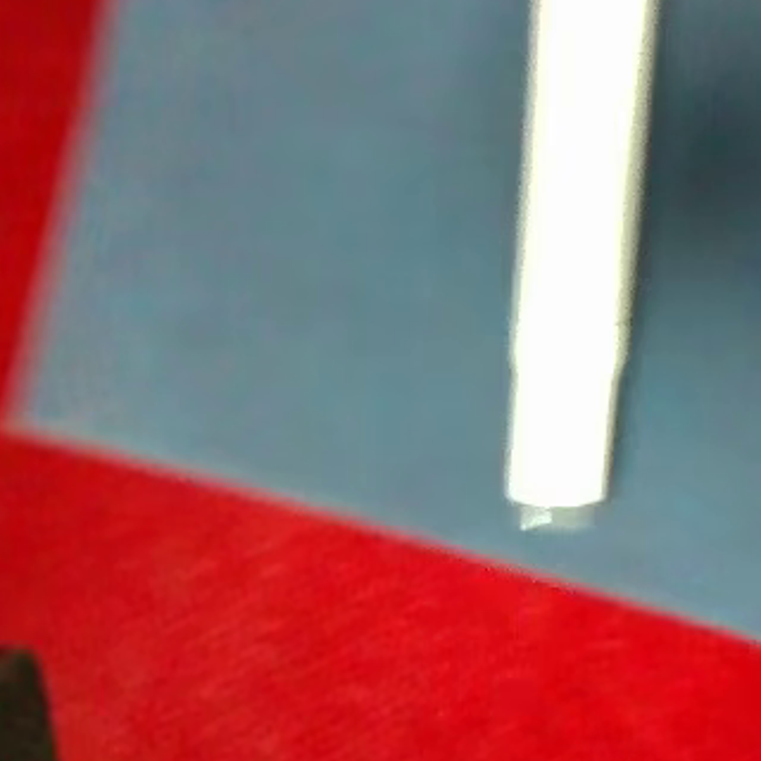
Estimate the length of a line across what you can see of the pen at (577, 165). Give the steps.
Real size ≈ 2.1 cm
Opposite edges: (521, 162), (642, 169)
Size in the image = √((642 - 521)² + (169 - 162)²) = 121 px
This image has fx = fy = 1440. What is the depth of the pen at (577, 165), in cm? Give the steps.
Depth = focal length × real size / size in the image = 1440 × 2.1 / 121 = 25.0 cm
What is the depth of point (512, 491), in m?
0.260
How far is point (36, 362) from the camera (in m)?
0.258
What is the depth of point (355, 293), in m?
0.253
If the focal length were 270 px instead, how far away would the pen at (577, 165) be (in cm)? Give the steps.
Depth = focal length × real size / size in the image = 270 × 2.1 / 121 = 4.7 cm
